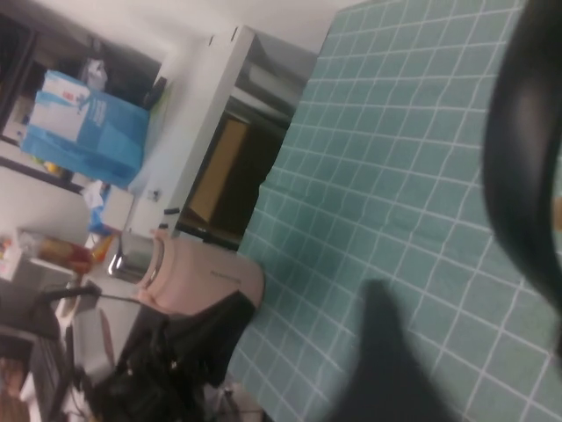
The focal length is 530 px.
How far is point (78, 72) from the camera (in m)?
2.28
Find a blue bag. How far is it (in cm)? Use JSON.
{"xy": [83, 132], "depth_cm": 152.5}
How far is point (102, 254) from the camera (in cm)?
153.8
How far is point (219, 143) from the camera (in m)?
2.08
